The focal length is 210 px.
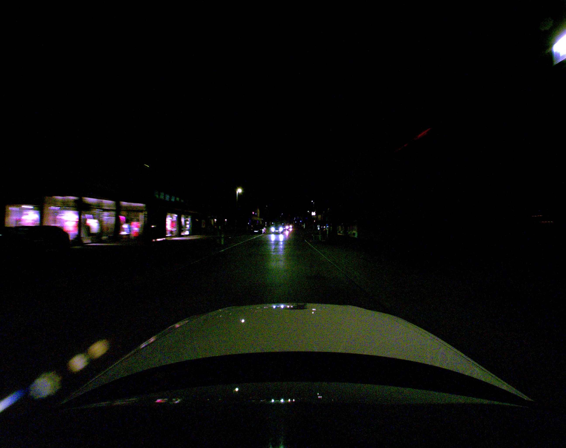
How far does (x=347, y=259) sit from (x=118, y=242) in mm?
17566

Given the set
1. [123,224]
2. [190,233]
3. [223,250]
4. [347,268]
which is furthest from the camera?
[190,233]

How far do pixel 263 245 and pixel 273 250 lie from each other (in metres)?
3.44

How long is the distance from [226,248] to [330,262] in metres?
7.63

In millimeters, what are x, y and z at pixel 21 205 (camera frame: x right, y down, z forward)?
(-18036, -1162, 14399)

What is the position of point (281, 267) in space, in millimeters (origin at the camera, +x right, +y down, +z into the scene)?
(-209, 1602, 7696)

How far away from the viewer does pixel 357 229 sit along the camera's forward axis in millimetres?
21308

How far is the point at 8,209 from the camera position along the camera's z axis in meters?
14.5

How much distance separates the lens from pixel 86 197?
14.4 meters

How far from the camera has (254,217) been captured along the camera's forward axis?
1917 inches

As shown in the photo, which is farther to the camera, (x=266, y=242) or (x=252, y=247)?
(x=266, y=242)

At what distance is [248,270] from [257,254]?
375cm

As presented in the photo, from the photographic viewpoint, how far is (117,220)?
16946 millimetres

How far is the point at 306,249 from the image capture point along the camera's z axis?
524 inches

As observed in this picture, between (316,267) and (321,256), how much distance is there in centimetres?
282

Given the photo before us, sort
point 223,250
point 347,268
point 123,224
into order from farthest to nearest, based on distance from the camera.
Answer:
1. point 123,224
2. point 223,250
3. point 347,268

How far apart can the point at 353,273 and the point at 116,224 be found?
61.9ft

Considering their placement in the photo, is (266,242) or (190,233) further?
(190,233)

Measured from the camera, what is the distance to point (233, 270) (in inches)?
284

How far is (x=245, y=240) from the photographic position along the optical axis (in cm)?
2039

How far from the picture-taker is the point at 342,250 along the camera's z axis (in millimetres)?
11910

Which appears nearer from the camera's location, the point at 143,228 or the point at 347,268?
the point at 347,268

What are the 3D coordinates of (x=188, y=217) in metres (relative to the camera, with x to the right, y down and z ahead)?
(-11.31, -0.57, 24.30)
